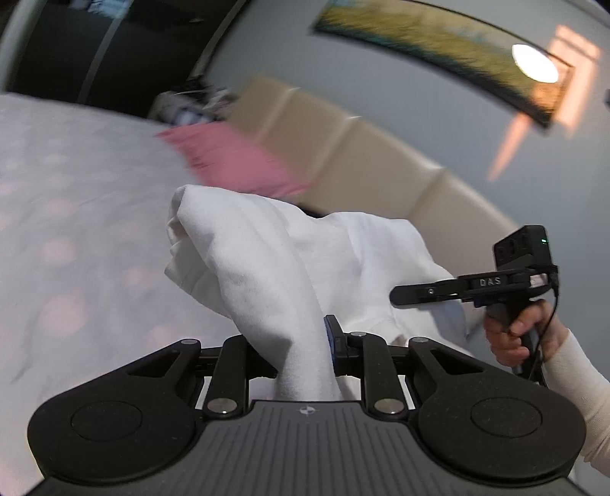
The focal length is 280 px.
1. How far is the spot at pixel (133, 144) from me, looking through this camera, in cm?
I'd estimate 95.8 cm.
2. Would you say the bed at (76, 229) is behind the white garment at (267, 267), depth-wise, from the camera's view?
yep
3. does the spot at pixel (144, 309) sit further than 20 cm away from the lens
yep
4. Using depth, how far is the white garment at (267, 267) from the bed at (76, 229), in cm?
I get 57.4 cm.
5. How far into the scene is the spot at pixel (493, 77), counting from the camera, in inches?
Its depth is about 33.3 in.
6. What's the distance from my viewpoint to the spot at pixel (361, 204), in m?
I'd estimate 1.196 m.
